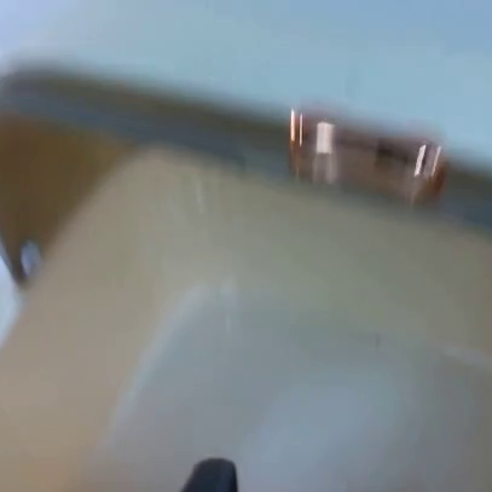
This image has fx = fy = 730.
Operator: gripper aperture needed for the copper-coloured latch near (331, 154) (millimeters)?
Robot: Close to 15 millimeters.
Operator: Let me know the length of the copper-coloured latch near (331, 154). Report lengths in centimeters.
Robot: 4.6 centimeters or so.
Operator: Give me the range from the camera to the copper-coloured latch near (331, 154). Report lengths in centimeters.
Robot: Estimated at 21.7 centimeters.
